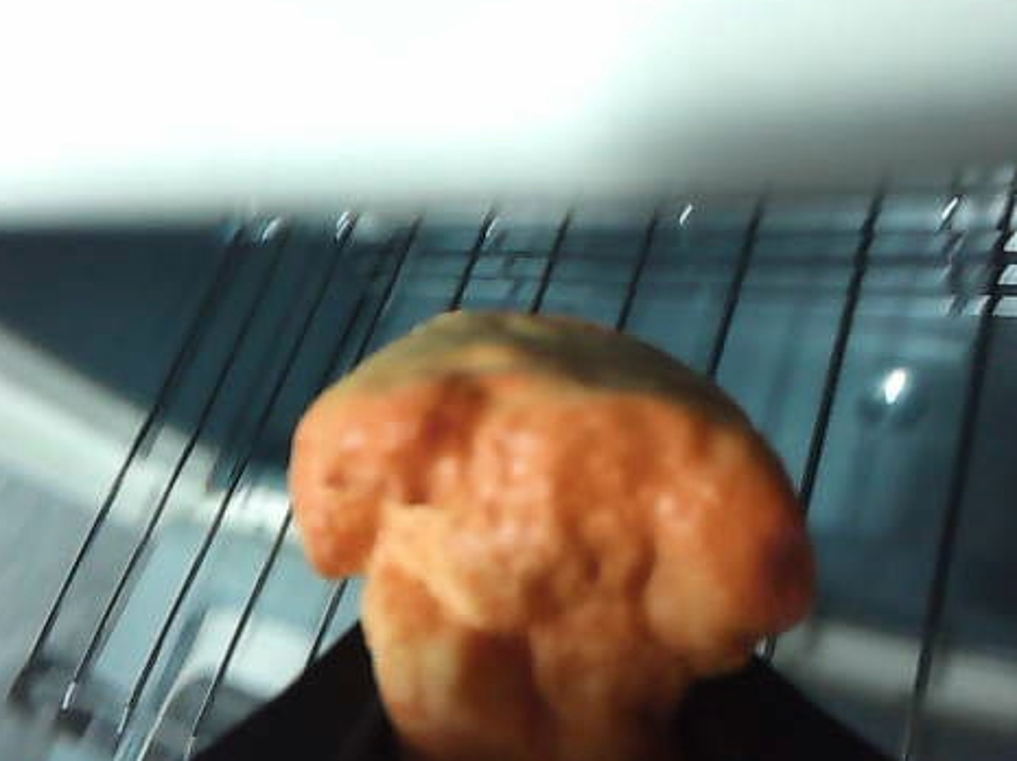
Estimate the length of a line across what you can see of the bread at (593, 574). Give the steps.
True size ≈ 3.9 cm
Opposite edges: (375, 678), (788, 482)
Apparent size = sqrt((788 - 375)^2 + (678 - 482)^2) = 457 px
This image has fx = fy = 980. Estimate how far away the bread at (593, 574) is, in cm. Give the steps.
Depth = focal length * true size / apparent size = 980 * 3.9 / 457 = 8.4 cm
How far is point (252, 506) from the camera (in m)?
0.292
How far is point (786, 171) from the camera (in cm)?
7.9
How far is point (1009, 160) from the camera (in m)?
0.071
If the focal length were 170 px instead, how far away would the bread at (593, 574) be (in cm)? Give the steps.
Depth = focal length * true size / apparent size = 170 * 3.9 / 457 = 1.5 cm
